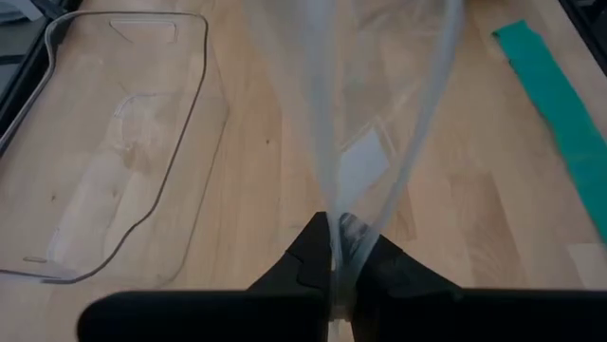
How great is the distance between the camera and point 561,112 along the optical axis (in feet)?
1.083

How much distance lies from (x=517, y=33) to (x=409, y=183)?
264mm

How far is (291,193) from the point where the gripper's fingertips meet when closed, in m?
0.209

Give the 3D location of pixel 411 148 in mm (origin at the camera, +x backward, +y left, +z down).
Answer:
(-322, -111, -26)

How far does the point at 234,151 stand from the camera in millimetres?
346

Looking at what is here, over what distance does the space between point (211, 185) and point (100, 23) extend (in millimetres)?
361

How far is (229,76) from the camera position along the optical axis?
400 millimetres

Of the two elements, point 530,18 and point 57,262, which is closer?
point 57,262

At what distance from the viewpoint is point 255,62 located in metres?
0.408

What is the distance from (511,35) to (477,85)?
99mm

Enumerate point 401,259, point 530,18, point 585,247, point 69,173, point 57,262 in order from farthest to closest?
point 530,18 → point 69,173 → point 57,262 → point 585,247 → point 401,259

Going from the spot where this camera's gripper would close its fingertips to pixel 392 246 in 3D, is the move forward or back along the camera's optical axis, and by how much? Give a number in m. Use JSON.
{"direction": "back", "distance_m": 0.032}

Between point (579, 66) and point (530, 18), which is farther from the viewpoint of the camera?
point (530, 18)

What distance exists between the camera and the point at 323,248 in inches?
3.01

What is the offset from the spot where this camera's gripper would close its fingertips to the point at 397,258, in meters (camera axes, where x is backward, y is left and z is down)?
(0.039, -0.011, 0.000)

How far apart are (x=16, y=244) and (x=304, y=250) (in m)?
0.388

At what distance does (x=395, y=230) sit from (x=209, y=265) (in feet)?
0.589

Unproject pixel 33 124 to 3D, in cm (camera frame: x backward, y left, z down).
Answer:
(-38.8, 34.7, -6.2)

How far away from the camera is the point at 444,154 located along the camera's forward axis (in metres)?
0.323

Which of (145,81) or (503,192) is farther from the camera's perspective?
(145,81)

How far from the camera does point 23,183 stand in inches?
13.70

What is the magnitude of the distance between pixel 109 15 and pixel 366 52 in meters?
0.410

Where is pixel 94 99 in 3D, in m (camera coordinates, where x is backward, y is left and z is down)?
(-0.401, 0.278, -0.098)

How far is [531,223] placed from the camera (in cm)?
28.4

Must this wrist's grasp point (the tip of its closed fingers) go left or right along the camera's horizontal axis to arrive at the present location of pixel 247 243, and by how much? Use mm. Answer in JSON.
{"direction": "left", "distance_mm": 66}

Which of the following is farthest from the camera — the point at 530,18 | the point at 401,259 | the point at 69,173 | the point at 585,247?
the point at 530,18

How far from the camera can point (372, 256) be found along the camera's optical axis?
0.072m
